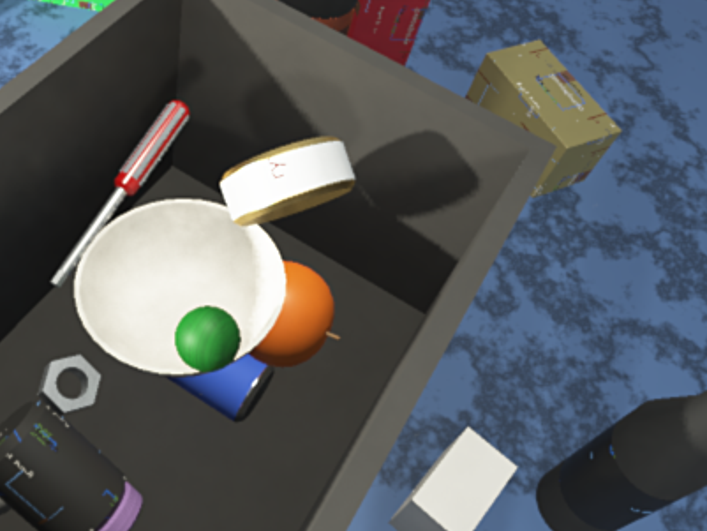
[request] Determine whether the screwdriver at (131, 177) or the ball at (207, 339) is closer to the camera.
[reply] the ball
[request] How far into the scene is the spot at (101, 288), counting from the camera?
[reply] ~50.3 cm
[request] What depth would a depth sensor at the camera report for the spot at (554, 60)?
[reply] ~80.5 cm
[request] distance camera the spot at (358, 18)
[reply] ~68.0 cm
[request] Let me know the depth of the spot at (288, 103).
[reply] ~58.1 cm
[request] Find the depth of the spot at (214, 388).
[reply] ~55.1 cm
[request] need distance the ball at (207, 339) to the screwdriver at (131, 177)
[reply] ~14.3 cm
